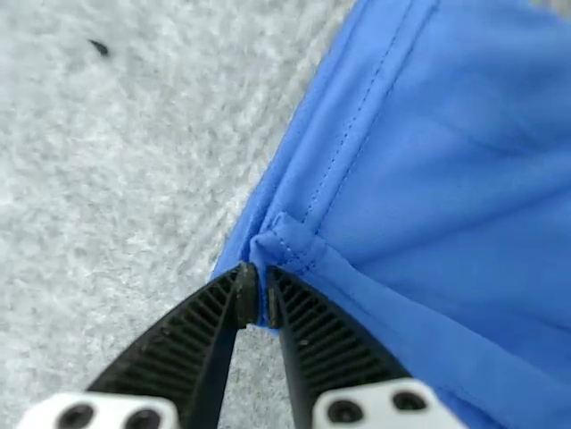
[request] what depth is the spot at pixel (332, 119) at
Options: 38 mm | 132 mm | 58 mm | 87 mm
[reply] 132 mm
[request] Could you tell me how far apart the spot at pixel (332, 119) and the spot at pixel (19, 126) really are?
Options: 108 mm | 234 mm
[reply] 108 mm
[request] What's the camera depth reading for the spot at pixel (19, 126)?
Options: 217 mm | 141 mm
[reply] 141 mm
